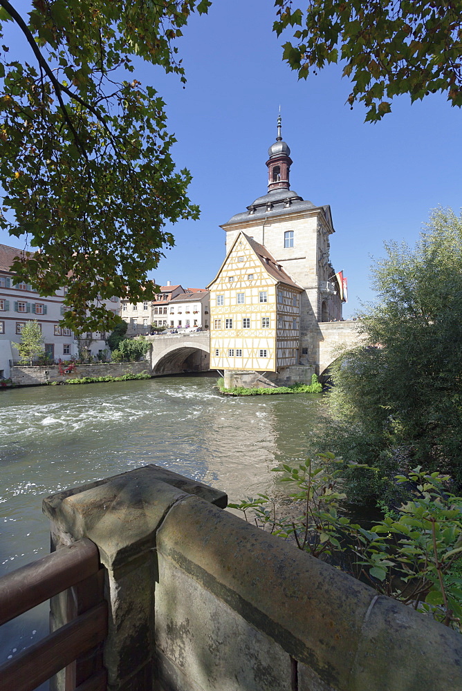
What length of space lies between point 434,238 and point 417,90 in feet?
28.9

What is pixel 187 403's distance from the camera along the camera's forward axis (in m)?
21.5

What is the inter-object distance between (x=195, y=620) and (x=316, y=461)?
7.81m

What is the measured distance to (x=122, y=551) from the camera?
4.46ft

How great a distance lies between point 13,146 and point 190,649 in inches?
157

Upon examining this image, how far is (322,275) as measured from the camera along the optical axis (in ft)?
101

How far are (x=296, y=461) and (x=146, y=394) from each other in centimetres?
1618

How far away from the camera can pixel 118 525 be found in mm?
1406

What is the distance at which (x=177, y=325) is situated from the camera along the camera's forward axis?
174 feet

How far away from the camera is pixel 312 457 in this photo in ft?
25.5

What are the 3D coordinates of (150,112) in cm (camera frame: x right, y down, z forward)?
(-92, -267, 394)

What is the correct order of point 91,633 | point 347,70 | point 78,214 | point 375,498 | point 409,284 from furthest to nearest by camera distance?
point 409,284 > point 375,498 > point 78,214 > point 347,70 > point 91,633

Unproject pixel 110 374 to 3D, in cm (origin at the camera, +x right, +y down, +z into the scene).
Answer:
(-1107, 270, 3155)

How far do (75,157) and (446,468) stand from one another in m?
8.14

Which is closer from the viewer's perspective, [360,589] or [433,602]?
[360,589]

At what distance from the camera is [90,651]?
142 centimetres

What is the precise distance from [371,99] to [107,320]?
337 cm

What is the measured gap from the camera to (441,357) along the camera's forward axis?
24.4 ft

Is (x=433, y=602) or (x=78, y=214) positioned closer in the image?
(x=433, y=602)

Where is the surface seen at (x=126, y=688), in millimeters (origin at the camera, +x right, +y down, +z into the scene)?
(-445, 1459, 1461)

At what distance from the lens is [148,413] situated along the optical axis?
61.2 feet

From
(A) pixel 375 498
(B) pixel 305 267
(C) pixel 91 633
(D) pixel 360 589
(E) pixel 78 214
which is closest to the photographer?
(D) pixel 360 589

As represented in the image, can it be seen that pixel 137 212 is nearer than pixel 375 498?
Yes
